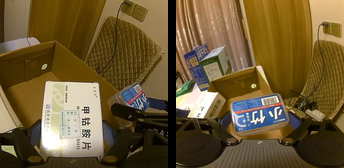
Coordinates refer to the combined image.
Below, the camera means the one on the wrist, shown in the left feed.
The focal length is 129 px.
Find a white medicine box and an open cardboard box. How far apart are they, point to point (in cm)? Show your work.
White medicine box: pixel (73, 118), depth ≈ 12.3 cm
Open cardboard box: pixel (32, 84), depth ≈ 37.6 cm
Difference across the image ≈ 13.3 cm
Depth difference = 37.6 − 12.3 = 25.3 cm
Distance = √(difference across the image² + depth difference²) = √(13.3² + 25.3²) = 28.6 cm
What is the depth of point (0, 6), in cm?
82.8
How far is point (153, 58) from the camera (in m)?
0.507
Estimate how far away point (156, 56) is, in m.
0.493
